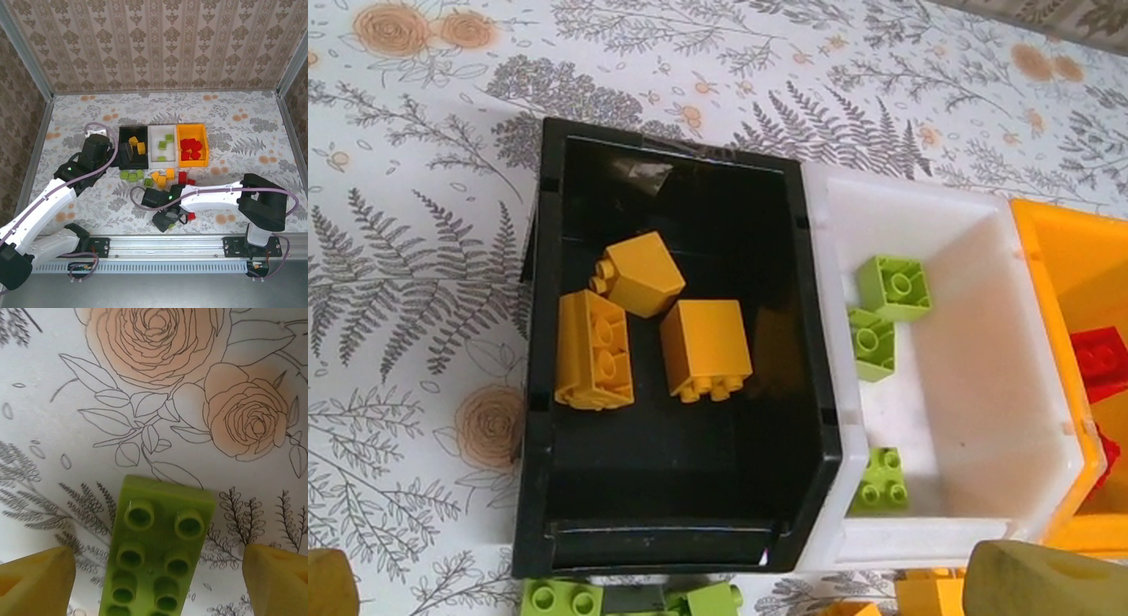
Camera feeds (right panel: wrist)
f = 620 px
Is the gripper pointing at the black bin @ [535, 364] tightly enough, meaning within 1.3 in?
no
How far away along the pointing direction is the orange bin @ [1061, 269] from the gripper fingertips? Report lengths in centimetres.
~28.4 cm
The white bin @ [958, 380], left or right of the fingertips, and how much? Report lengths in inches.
right 6.5 in
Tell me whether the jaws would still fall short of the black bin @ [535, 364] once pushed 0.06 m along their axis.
yes
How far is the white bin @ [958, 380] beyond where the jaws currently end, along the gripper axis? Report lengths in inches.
~8.6 in
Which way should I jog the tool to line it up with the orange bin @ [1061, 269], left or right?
right
